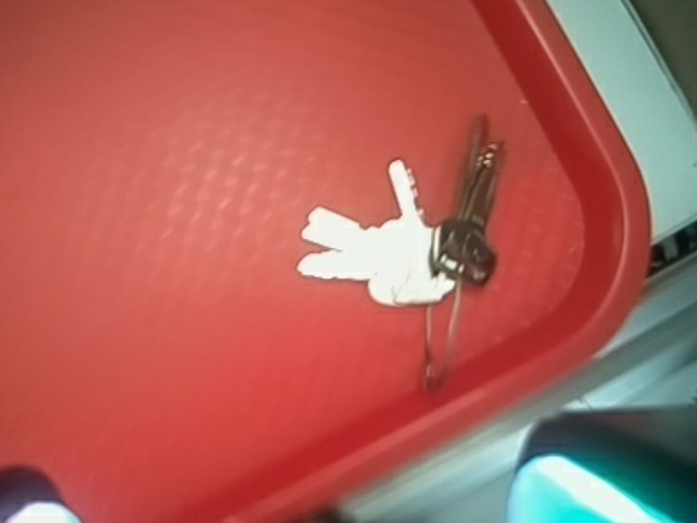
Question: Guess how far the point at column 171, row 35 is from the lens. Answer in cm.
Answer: 22.1

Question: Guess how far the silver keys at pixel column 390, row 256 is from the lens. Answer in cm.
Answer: 21.3

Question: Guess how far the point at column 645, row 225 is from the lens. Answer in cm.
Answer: 20.6

